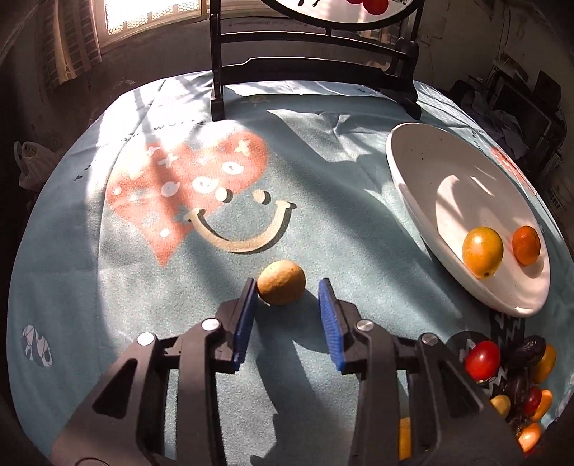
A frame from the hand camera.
Can you see whether pixel (379, 274) or pixel (222, 378) is farther from the camera? Pixel (379, 274) is the farther one.
How far apart, point to point, are pixel (405, 201) and pixel (276, 356), in millimetres? I get 132 millimetres.
Along the camera's viewing axis, how much farther is pixel (293, 86) than pixel (186, 180), in millimetres? My estimate is 172 millimetres.
farther from camera: pixel (200, 219) or pixel (276, 356)? Pixel (200, 219).
What is the direct line distance between pixel (200, 219) and pixel (222, 378), in millimetres? Roughly 106 millimetres.
